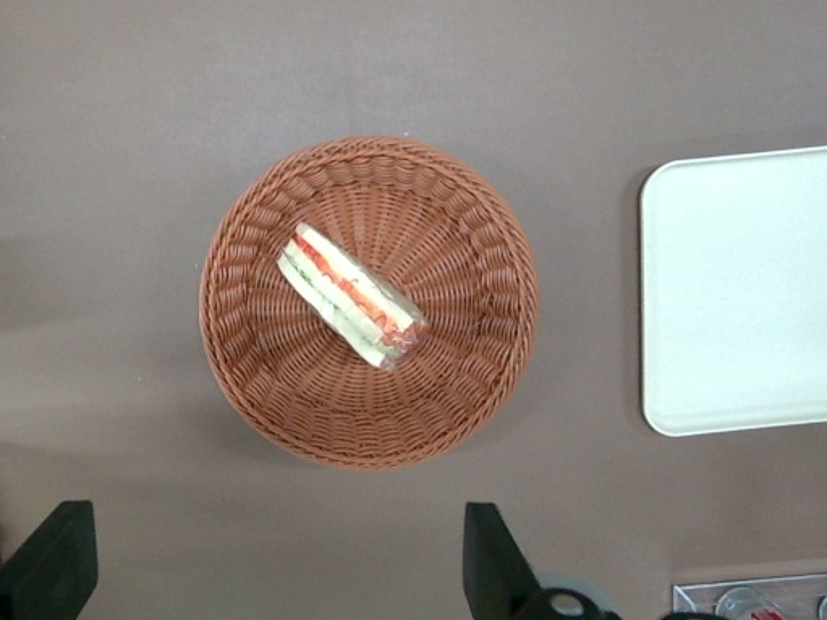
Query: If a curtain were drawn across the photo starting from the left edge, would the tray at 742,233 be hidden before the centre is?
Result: no
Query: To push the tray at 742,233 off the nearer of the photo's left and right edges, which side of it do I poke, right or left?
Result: left
